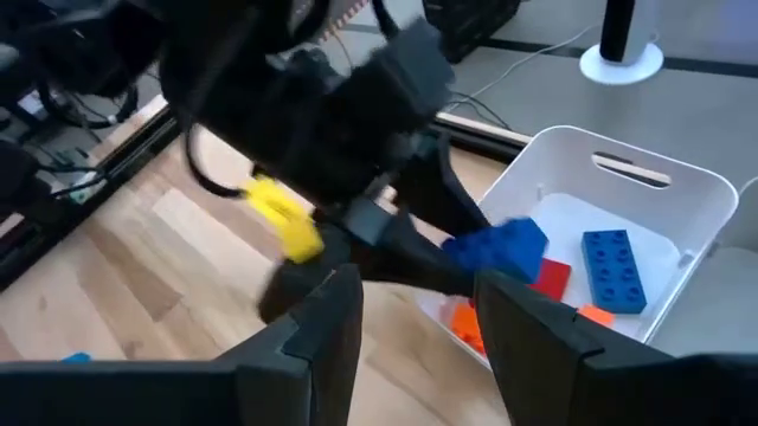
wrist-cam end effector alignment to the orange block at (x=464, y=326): right by 0.05 meters / down by 0.12 meters
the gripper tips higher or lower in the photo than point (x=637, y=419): higher
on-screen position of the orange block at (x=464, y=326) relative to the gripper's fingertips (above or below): below
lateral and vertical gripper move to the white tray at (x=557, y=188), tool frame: right by 0.15 meters / down by 0.05 meters
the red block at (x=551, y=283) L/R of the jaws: right
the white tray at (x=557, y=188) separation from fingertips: 0.30 meters
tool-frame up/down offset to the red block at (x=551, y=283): down by 0.10 meters
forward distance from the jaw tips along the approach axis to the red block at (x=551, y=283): 0.17 meters
